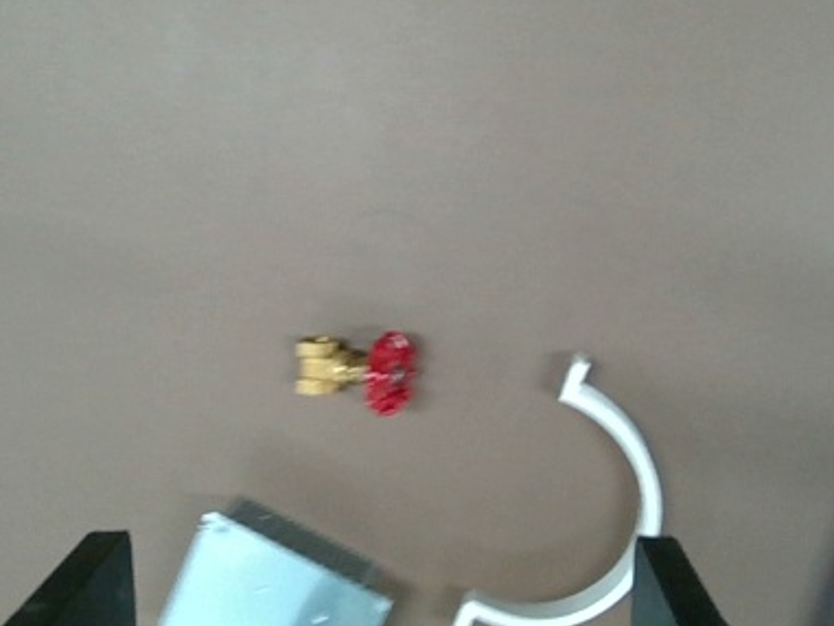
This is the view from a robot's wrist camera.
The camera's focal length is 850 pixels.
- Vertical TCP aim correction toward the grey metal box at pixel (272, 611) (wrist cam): down
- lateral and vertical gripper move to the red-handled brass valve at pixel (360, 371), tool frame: 3.8 cm to the left, 3.9 cm down
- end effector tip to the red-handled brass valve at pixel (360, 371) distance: 36.9 cm
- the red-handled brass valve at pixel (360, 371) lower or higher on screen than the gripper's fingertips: higher
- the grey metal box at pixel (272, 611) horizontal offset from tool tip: 9.6 cm to the left
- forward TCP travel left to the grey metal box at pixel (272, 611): 36.3 cm
